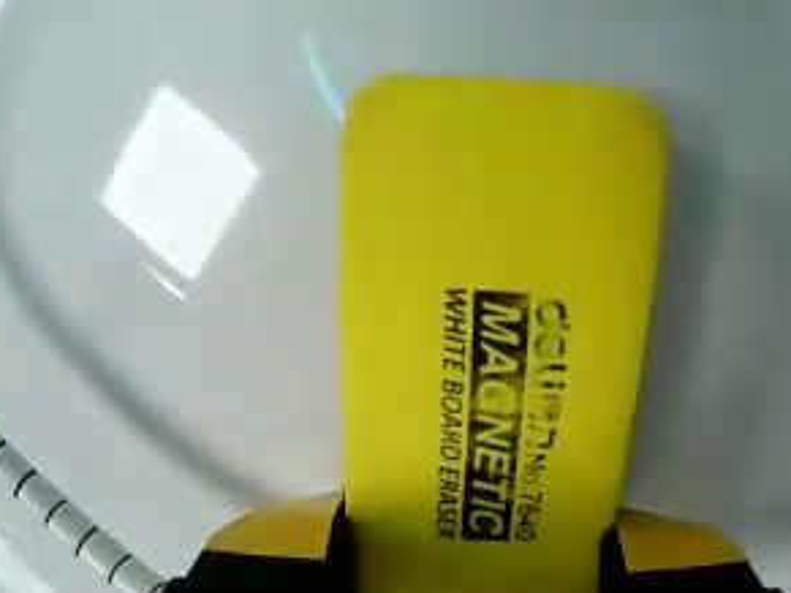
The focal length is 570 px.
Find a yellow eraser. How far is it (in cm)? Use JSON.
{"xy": [501, 199], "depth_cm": 7.9}
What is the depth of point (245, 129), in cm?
11.3
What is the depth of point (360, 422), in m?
0.084
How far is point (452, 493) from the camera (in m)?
0.085
